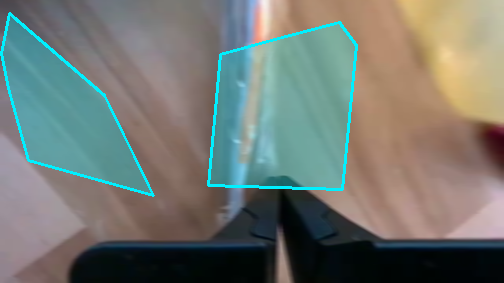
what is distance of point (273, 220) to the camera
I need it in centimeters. 6.6 centimeters.
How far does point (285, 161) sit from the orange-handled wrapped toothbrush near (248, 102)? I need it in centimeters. 2.9 centimeters.
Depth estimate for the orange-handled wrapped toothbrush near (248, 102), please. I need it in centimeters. 10.3 centimeters.
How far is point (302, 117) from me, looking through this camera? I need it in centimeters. 10.8 centimeters.
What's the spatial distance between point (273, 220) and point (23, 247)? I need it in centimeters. 9.4 centimeters.
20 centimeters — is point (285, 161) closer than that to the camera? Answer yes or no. Yes.
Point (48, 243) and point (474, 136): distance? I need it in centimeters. 18.9 centimeters.
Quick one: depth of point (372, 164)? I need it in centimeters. 11.4 centimeters.
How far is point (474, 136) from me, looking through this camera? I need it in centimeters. 12.2 centimeters.
